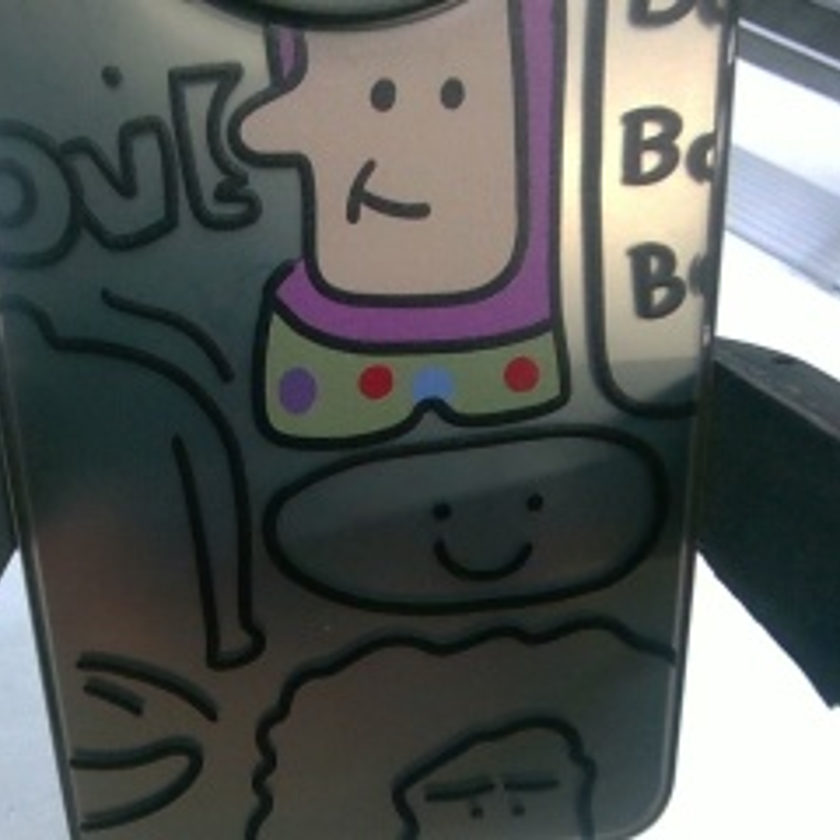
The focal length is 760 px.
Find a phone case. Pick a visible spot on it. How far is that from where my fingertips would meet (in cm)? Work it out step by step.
Where the fingertips would meet: at (349, 387), depth: about 10.8 cm
Phone case: at (348, 215), depth: about 7.1 cm
Forward = object depth - fingertip depth = 7.1 - 10.8 = -3.7 cm
Right of the fingertips: about -0.2 cm
Down from the fingertips: about -1.4 cm
Distance = sqrt(forward^2 + right^2 + down^2) = sqrt((-3.7)^2 + (-0.2)^2 + (-1.4)^2) = 4.0 cm
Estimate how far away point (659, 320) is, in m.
0.077
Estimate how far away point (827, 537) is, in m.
0.072
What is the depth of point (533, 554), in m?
0.082
